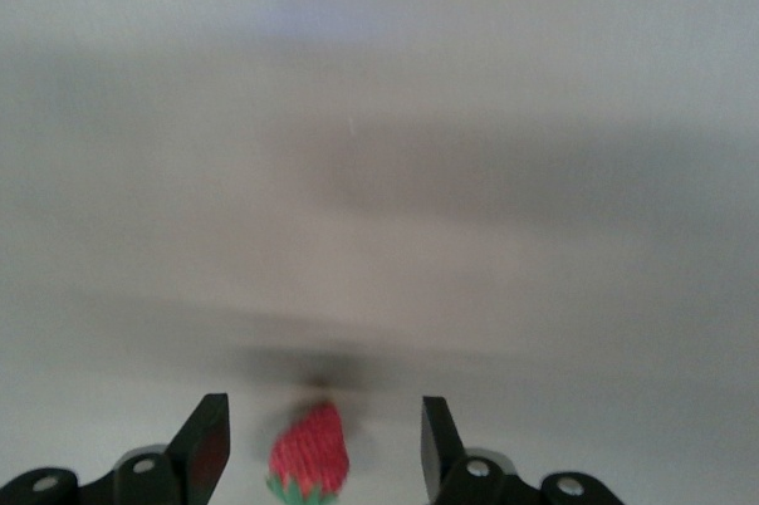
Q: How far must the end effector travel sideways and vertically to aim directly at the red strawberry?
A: Left: 0.3 in / down: 0.9 in
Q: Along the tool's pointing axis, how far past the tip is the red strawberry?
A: 0.6 in
